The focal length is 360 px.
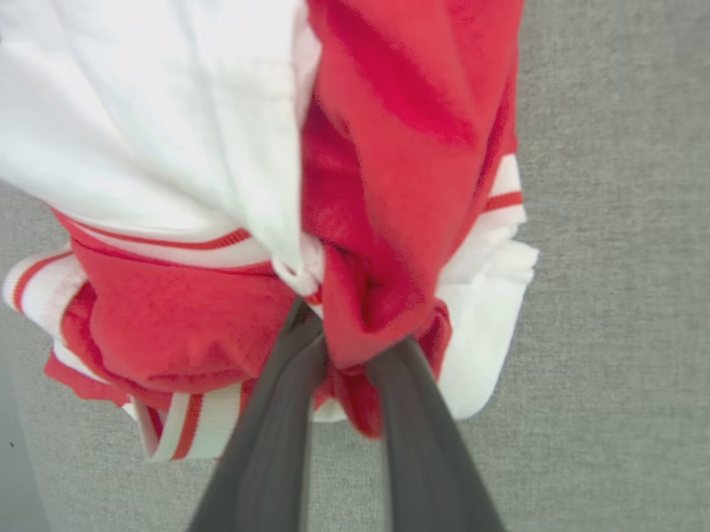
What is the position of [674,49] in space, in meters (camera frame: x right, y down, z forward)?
(0.096, -0.065, 0.107)

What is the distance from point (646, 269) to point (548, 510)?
0.090m

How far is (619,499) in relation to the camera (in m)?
0.128

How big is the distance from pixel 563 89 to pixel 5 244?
9.37 inches

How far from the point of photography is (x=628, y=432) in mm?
123

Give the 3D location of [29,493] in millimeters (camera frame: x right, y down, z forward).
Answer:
(-168, 118, 171)

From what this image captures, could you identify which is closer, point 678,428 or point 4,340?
point 678,428

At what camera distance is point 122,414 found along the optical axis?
147mm

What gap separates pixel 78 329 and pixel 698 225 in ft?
0.633

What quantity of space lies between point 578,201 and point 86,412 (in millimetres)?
209

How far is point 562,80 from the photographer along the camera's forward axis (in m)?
0.111

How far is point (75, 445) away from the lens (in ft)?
0.508

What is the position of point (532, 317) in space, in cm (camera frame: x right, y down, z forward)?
(5.7, 1.7, 12.1)

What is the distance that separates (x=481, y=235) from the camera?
107mm

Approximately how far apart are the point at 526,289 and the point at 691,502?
0.096 m

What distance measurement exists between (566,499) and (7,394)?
24.9 cm

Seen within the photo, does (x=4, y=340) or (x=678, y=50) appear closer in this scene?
(x=678, y=50)

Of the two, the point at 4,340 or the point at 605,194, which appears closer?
the point at 605,194

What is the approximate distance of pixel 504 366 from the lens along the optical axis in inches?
4.88

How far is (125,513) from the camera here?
0.154m

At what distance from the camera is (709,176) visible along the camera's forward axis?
0.361 feet
